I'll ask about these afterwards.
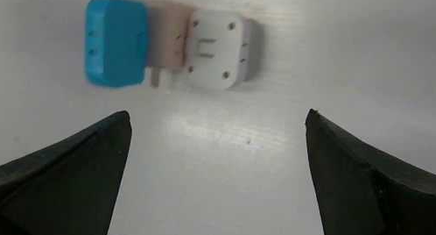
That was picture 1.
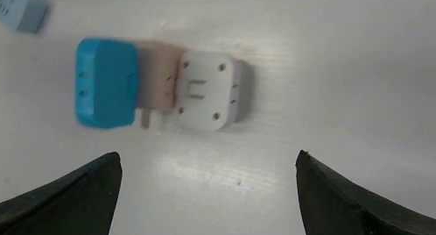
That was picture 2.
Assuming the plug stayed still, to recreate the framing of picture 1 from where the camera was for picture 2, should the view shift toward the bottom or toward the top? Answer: Toward the bottom.
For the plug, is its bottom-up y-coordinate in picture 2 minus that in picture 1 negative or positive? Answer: Negative.
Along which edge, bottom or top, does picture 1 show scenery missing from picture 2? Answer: Bottom.
